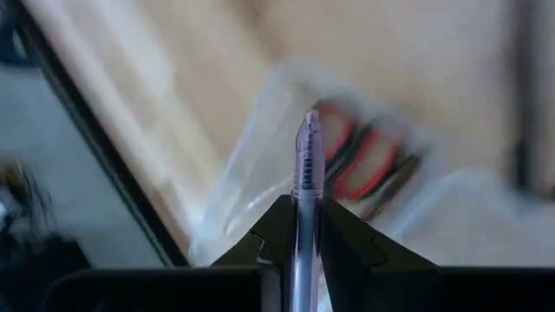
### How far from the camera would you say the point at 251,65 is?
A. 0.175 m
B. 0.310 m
B.

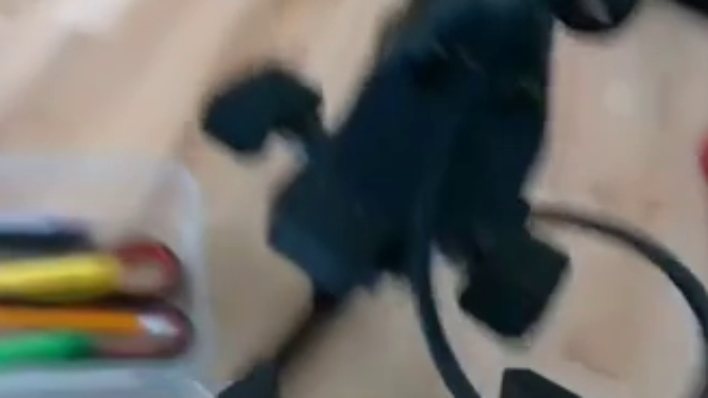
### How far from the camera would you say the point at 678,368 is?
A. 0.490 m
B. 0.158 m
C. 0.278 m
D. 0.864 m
A.

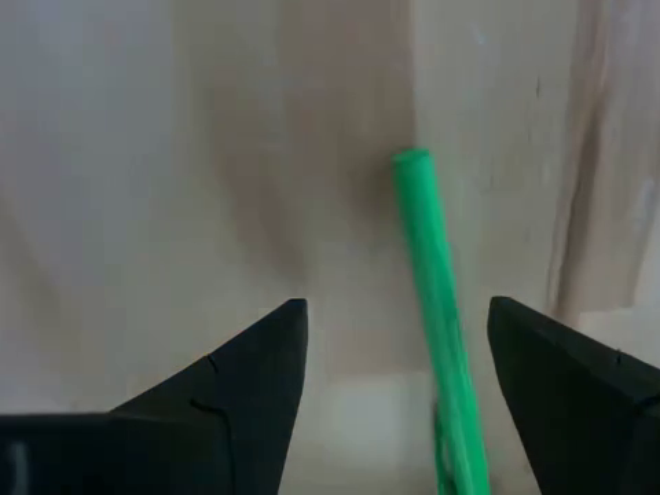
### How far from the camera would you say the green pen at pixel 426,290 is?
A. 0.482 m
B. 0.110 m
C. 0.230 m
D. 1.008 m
B.

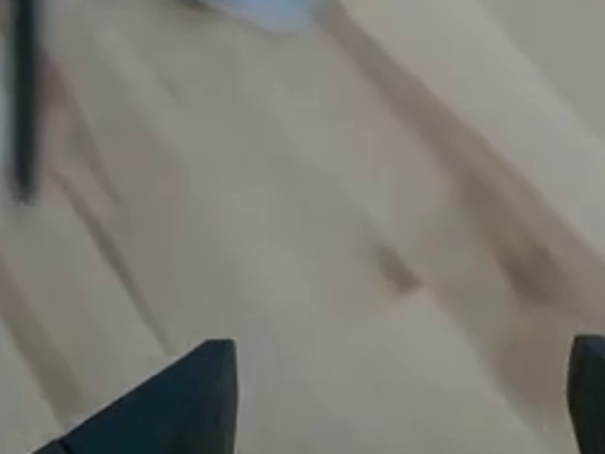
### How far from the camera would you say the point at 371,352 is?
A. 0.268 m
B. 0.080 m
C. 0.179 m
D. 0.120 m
A.

